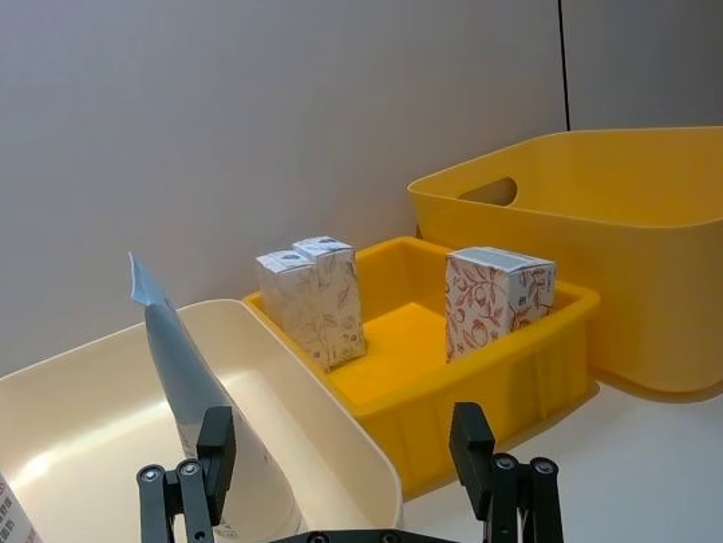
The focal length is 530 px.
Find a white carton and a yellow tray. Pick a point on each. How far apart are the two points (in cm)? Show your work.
White carton: pixel (501, 291), depth ≈ 30.6 cm
Yellow tray: pixel (399, 389), depth ≈ 28.0 cm
Offset across the image ≈ 8.3 cm
Depth offset = 30.6 − 28.0 = 2.6 cm
Straight-line distance = √(offset across the image² + depth offset²) = √(8.3² + 2.6²) = 8.7 cm
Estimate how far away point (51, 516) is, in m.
0.373
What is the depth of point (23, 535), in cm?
24.9
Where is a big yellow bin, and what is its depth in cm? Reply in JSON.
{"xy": [643, 213], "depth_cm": 49.5}
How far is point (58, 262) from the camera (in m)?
0.425
